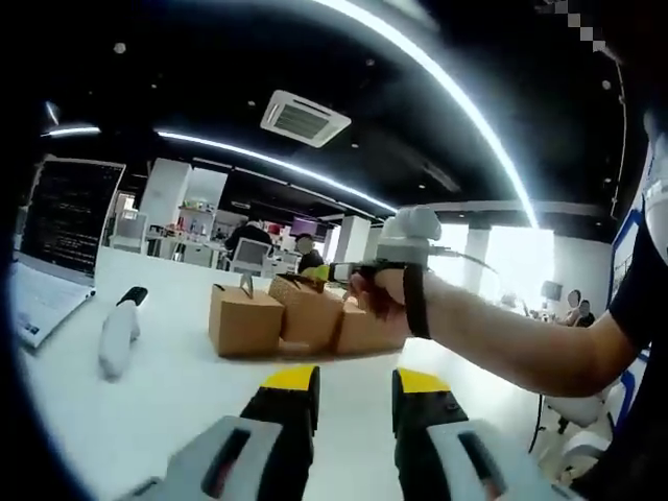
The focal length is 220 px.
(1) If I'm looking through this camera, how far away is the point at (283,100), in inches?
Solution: 68.8
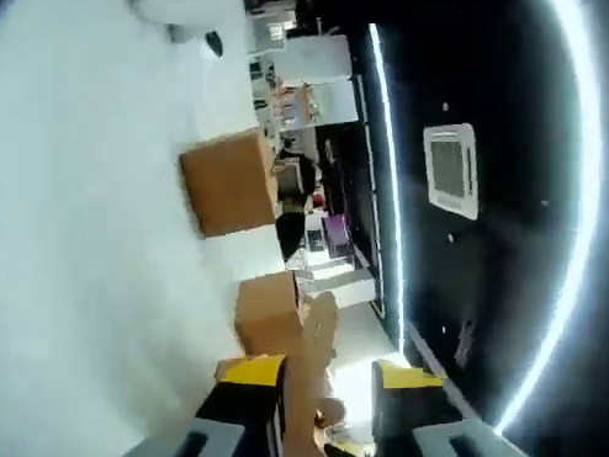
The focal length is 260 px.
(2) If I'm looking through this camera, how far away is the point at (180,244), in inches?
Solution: 8.3
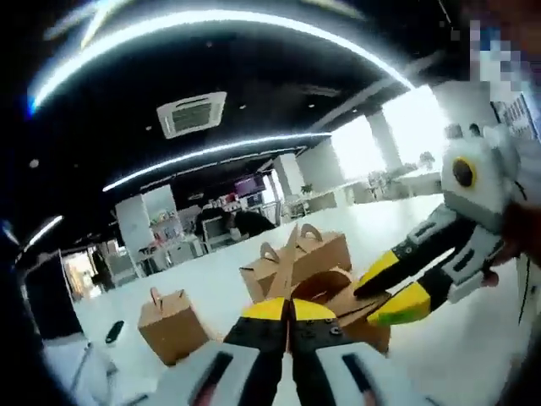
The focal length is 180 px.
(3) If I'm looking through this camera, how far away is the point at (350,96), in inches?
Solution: 122.0
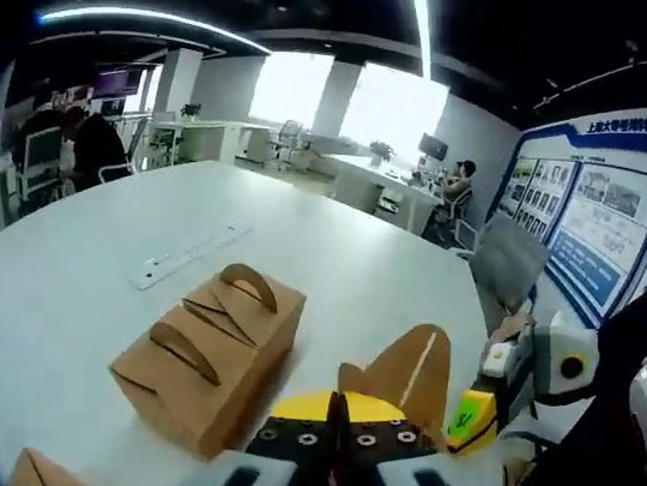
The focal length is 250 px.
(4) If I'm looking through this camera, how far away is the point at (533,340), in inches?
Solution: 6.2
